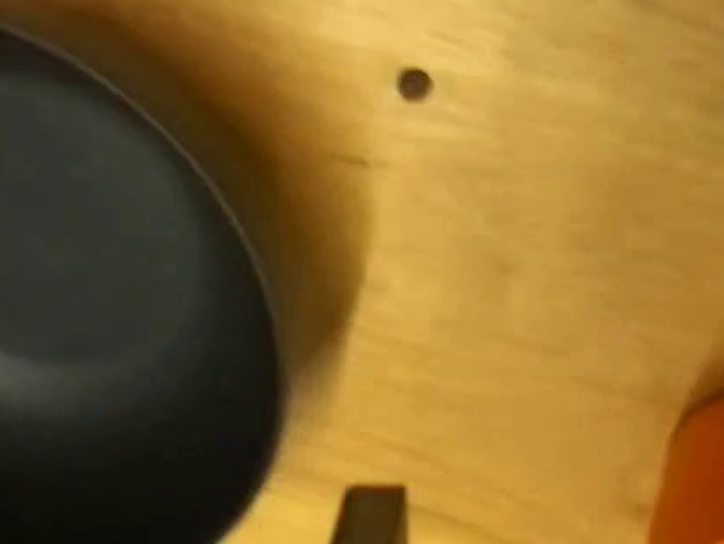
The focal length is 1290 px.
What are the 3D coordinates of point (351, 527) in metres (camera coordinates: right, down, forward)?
(-0.001, 0.028, 0.143)

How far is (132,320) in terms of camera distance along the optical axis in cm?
38.8

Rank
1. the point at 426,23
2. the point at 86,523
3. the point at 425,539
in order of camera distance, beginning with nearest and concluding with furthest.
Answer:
the point at 426,23 < the point at 86,523 < the point at 425,539

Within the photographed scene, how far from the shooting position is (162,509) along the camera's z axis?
36.3cm

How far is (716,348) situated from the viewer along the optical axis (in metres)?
0.357

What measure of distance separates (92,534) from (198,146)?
0.132 m

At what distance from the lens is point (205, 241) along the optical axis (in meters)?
0.370

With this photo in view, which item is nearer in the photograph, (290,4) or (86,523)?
(290,4)

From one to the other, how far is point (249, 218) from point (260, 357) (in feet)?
0.181

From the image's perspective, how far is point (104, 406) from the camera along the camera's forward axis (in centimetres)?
39.8

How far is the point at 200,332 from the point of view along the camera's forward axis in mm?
381

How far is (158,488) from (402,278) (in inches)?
3.59

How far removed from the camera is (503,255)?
0.358 metres

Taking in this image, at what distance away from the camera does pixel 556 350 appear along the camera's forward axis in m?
0.368

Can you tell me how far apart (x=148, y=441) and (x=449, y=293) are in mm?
99

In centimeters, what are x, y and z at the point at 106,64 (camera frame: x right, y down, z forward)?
(-5.5, -4.5, 30.0)

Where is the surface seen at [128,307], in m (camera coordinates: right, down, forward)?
(-0.067, 0.011, 0.386)

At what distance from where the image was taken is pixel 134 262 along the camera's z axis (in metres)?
0.378

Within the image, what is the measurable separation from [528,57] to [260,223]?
0.082 m

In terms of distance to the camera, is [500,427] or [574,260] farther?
[500,427]

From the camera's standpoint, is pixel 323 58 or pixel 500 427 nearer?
pixel 323 58

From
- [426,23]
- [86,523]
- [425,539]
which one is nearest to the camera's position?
[426,23]

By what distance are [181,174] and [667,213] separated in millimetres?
132
